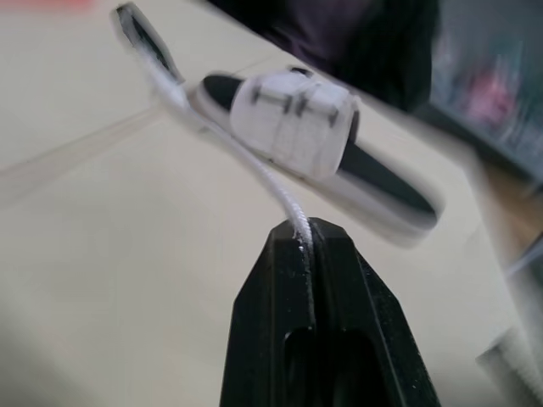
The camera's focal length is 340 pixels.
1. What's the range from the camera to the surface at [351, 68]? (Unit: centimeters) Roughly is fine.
Roughly 83 centimeters from the viewpoint.
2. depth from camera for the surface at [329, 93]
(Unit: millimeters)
About 287 millimeters.
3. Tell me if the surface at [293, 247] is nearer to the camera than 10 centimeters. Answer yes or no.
yes
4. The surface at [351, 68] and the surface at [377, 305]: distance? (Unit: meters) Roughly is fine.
It's about 0.86 meters.
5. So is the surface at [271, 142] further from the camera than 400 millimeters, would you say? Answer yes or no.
no
